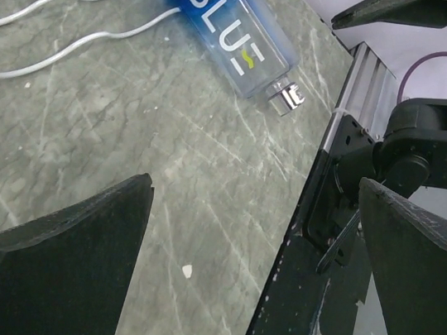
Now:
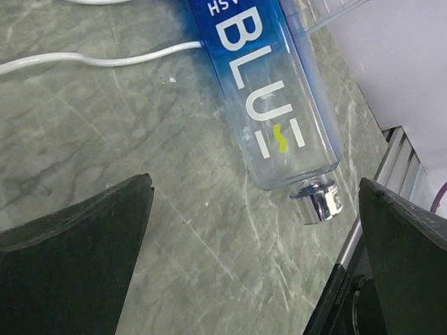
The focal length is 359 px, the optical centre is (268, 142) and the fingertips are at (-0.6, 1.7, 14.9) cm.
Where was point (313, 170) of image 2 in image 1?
[275, 75]
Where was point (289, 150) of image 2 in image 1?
[255, 65]
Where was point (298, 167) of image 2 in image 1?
[265, 75]
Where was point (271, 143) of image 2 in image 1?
[242, 64]
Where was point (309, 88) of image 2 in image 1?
[257, 18]
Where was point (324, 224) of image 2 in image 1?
[303, 121]
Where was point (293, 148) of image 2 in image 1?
[258, 63]
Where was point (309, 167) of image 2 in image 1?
[271, 73]
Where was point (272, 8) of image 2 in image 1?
out of view
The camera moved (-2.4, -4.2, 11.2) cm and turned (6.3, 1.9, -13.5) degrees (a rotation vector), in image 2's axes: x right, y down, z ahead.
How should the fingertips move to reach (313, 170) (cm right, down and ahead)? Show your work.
Match in image 1: (275, 75)
Lens distortion: small
Without the rotation = (275, 75) rotated by (-6.3, -1.9, 13.5) degrees = (274, 117)
Shift in y = 117 − 170 = -53 px
Pixels from centre = 117 − 142 = -25 px
Depth = (focal length × move down − pixels from centre × move ahead) ÷ shift = (359 × (-4.2) − (-25) × 11.2) ÷ (-53) = (-1507.8 − (-280)) ÷ (-53) = -1227.8 ÷ (-53) = 23.2 cm
Right of the camera = (x − centre x) × depth ÷ focal length = (313 − 268) × 23.2 ÷ 359 = 2.9 cm
Down from the camera = (y − centre y) × depth ÷ focal length = (170 − 142) × 23.2 ÷ 359 = 1.8 cm
Offset = (right, down, depth) − fingertips = (2.9, 1.8, 23.2) − (-0.6, 1.7, 14.9) = (3.5, 0.1, 8.3) cm
Between the fingers? no
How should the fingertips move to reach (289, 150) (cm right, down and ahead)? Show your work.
Match in image 1: (255, 65)
Lens distortion: small
Without the rotation = (255, 65) rotated by (-6.3, -1.9, 13.5) degrees = (257, 103)
Shift in y = 103 − 150 = -47 px
Pixels from centre = 103 − 142 = -39 px
Depth = (focal length × move down − pixels from centre × move ahead) ÷ shift = (359 × (-4.2) − (-39) × 11.2) ÷ (-47) = (-1507.8 − (-436.8)) ÷ (-47) = -1071 ÷ (-47) = 22.8 cm
Right of the camera = (x − centre x) × depth ÷ focal length = (289 − 268) × 22.8 ÷ 359 = 1.3 cm
Down from the camera = (y − centre y) × depth ÷ focal length = (150 − 142) × 22.8 ÷ 359 = 0.5 cm
Offset = (right, down, depth) − fingertips = (1.3, 0.5, 22.8) − (-0.6, 1.7, 14.9) = (1.9, -1.2, 7.9) cm
Between the fingers? no
